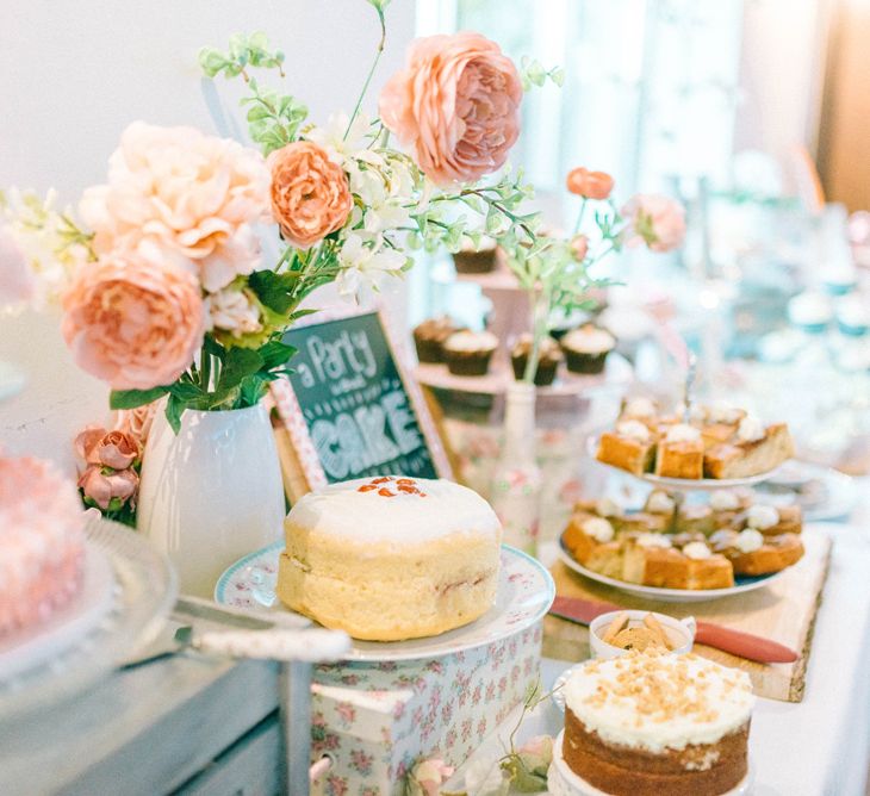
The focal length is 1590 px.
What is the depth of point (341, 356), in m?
1.79
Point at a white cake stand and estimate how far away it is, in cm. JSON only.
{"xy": [489, 628], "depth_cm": 135.4}
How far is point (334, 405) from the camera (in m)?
1.75
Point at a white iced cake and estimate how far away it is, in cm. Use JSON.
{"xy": [391, 557], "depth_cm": 128.8}
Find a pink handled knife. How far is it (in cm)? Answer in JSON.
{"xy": [702, 633], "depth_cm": 161.9}
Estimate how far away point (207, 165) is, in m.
1.21
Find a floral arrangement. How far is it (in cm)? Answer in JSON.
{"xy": [583, 250], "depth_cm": 183.5}
